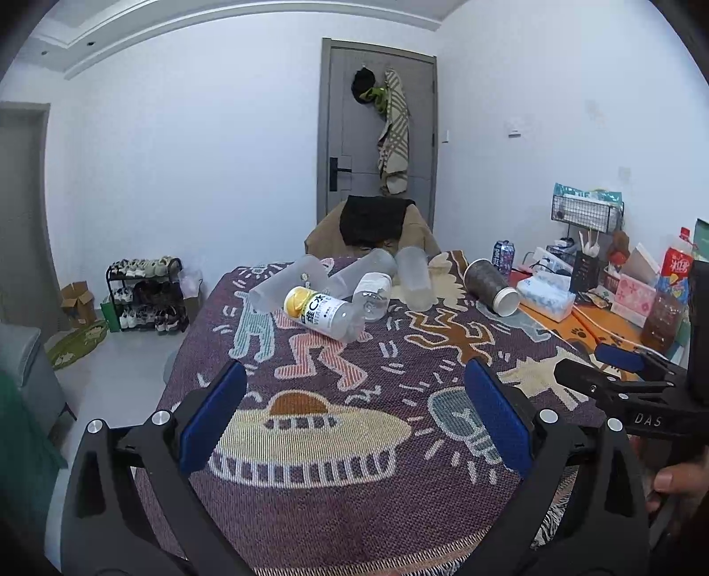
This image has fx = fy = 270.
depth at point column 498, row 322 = 489 mm
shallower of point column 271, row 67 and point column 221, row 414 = point column 221, row 414
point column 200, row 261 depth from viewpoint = 1773 mm
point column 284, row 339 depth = 432 mm
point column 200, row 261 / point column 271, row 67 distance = 1497 mm
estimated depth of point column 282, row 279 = 521 mm
